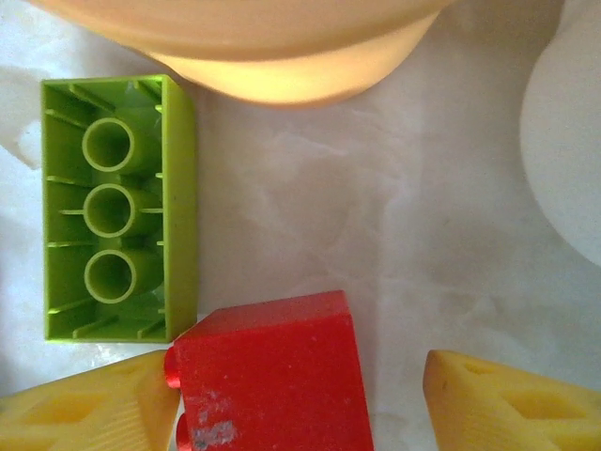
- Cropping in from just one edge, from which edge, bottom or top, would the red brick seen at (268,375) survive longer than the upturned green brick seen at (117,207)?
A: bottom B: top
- B
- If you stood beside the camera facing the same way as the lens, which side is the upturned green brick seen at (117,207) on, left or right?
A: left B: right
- A
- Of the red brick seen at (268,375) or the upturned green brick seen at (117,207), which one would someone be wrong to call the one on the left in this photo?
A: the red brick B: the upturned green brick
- A
